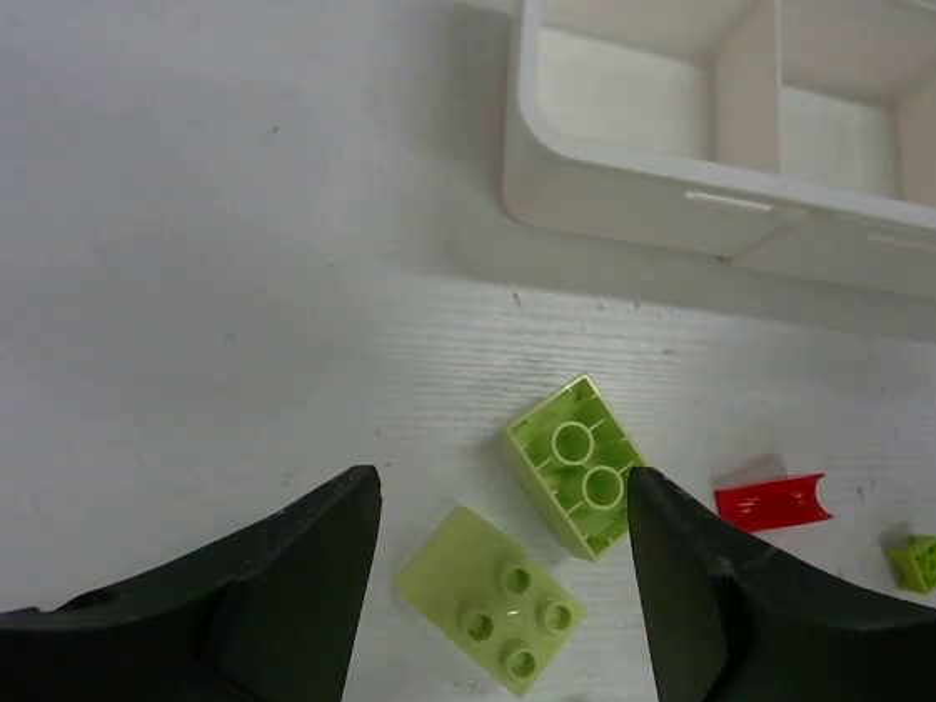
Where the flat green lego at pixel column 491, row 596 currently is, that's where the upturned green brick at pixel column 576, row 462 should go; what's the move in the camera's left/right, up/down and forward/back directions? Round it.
Left 0.02 metres, down 0.04 metres and back 0.01 metres
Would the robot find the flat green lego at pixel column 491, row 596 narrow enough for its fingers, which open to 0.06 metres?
Yes
